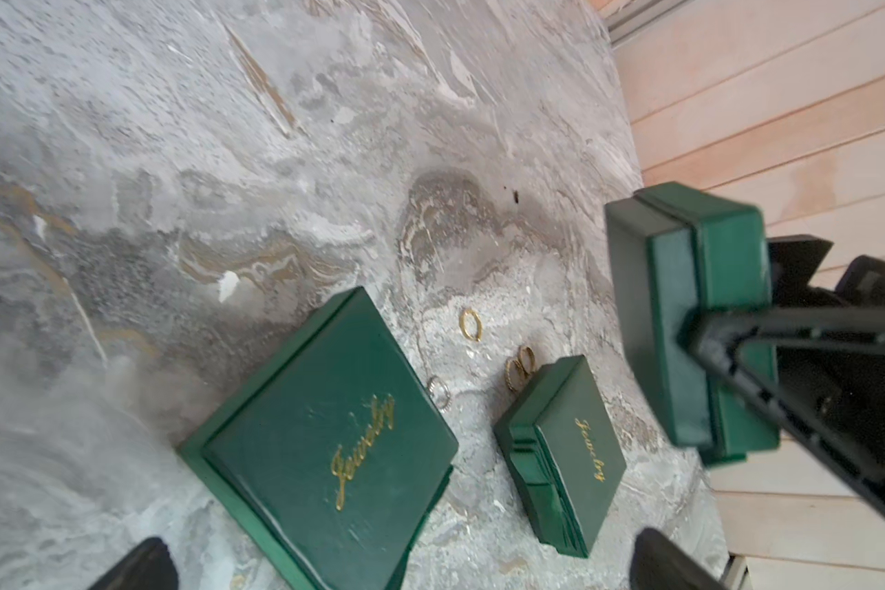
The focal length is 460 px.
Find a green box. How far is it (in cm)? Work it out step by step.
Pixel: (324, 455)
Endpoints: (265, 364), (413, 542)
Apparent size = √((413 - 265)² + (542 - 364)²) = 231 px
Real size ≈ 8.7 cm
Depth = focal length · real size / apparent size = 460 · 8.7 / 231 = 17.3 cm
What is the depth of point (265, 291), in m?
0.195
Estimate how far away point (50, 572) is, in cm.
13.0
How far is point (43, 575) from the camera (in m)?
0.129
